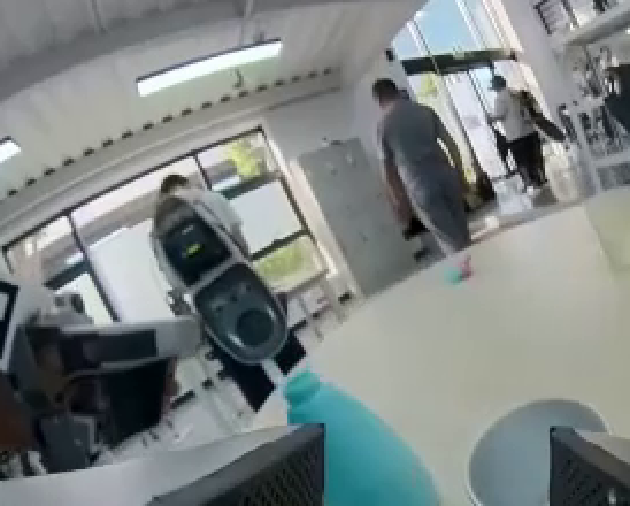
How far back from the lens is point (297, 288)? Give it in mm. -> Maybe 2051 mm.
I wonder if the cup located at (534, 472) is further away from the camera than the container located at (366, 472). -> nope
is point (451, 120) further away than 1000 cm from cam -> nope
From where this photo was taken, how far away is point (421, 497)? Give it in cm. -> It's roughly 20.5 cm from the lens.
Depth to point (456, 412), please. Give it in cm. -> I'd estimate 31.1 cm.
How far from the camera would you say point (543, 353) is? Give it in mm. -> About 310 mm.
